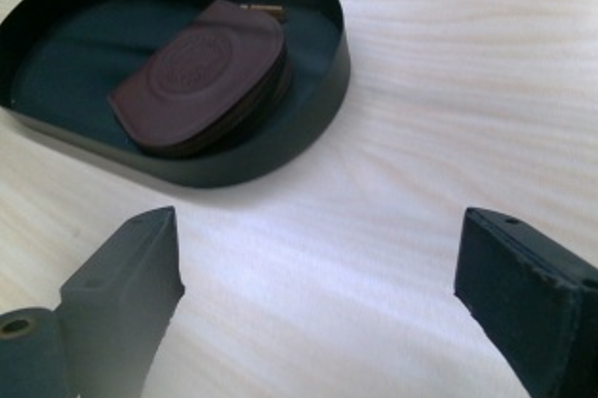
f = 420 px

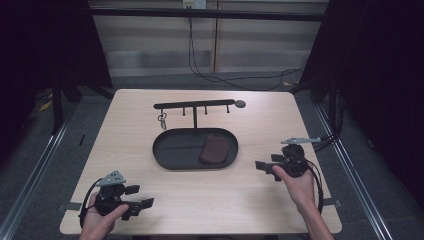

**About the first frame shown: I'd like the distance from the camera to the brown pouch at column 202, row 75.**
I'd say 237 mm.

